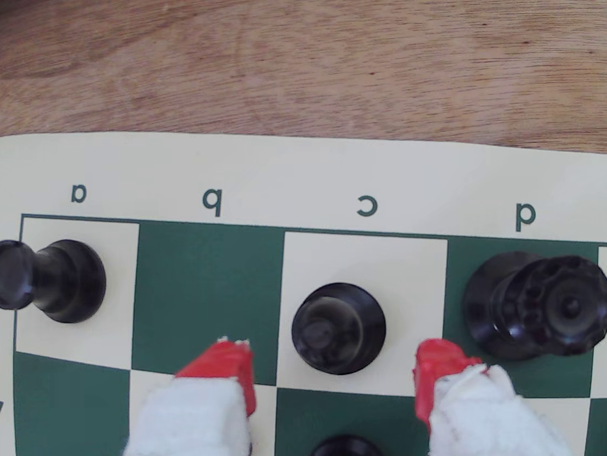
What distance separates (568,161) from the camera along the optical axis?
152 millimetres

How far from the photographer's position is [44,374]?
164mm

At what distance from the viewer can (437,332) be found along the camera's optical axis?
0.15 meters

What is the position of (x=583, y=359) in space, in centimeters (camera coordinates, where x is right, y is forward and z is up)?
(6.6, 14.6, -3.1)

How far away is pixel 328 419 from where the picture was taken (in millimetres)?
153

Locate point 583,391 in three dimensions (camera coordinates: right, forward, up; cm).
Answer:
(6.6, 14.5, -3.9)

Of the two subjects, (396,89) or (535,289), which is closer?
(535,289)

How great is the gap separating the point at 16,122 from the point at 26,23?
0.106 ft

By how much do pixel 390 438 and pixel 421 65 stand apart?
0.09m

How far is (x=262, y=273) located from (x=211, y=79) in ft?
0.17

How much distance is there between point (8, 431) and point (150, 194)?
0.264 feet

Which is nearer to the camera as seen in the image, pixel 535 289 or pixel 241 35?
pixel 535 289

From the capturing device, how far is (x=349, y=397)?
153mm

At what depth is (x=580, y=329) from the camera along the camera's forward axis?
0.326ft

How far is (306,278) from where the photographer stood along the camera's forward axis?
157 mm

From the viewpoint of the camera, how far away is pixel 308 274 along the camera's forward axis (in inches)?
6.20

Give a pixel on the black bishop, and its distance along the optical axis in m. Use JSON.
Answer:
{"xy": [338, 327], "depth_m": 0.133}

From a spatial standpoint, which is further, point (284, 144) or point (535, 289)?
point (284, 144)
